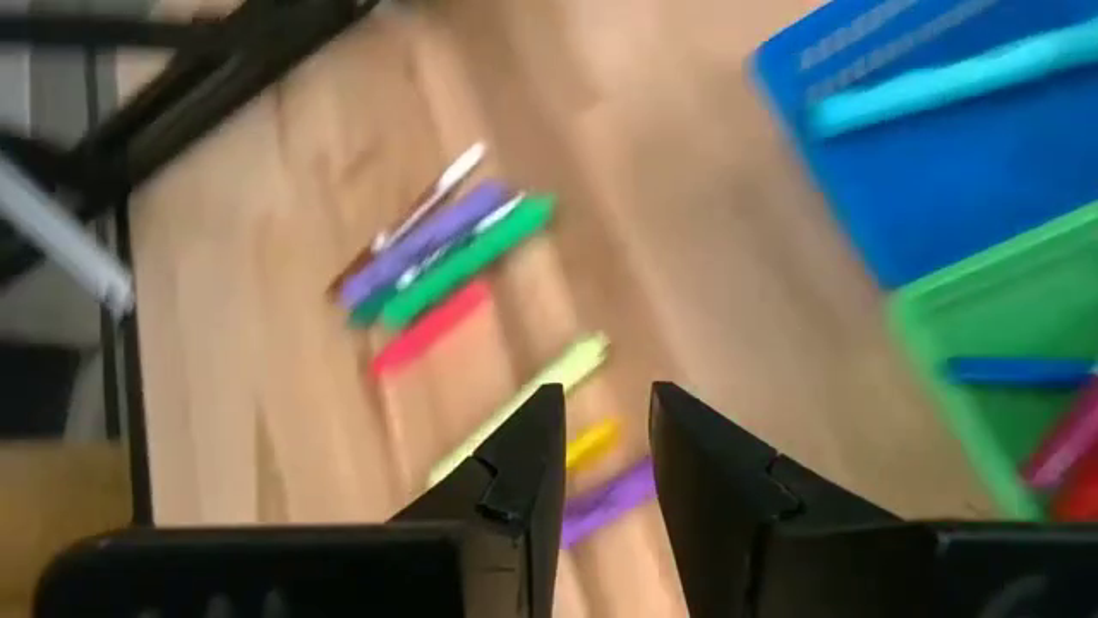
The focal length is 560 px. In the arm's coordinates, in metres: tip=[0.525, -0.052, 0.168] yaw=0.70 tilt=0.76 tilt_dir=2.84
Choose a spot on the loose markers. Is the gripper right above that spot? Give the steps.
Loose markers: pixel (455, 258)
Going straight down, the gripper lands at: (748, 437)
Gap right in the image ≈ -0.151 m
Gap up in the image ≈ 0.102 m
Image right, in the arm's axes = (cos(yaw), sin(yaw)) = (cos(0.70), sin(0.70)) = (0.765, 0.644)
Image up, in the arm's axes = (-sin(yaw), cos(yaw)) = (-0.644, 0.765)
Move = gap right × image right + gap up × image up = -0.151 × (0.765, 0.644) + 0.102 × (-0.644, 0.765) = (-0.181, -0.019) m
Goal = tip + move = (0.525, -0.052) + (-0.181, -0.019) = (0.344, -0.071) m
Length of the move = √((-0.181)² + (-0.019)²) = 0.182 m
Lined up (within 0.02 m)? 0.182 ≥ 0.02, so no
